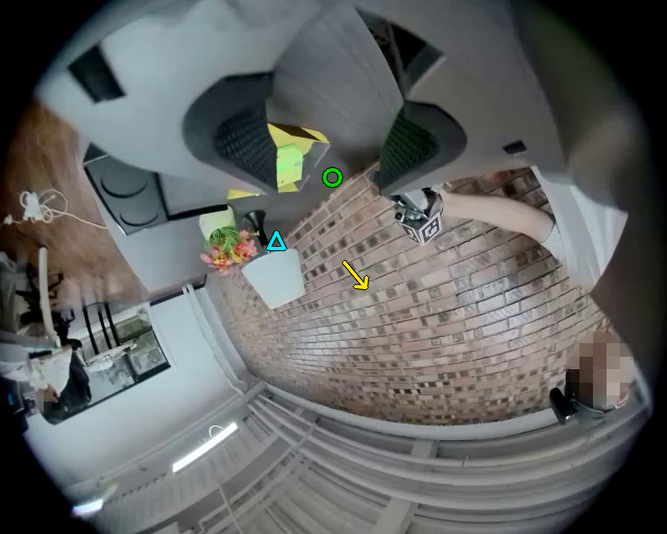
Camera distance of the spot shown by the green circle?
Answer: Around 576 mm.
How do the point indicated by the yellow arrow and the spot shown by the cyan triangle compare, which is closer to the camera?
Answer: Pretty sure it's the point indicated by the yellow arrow.
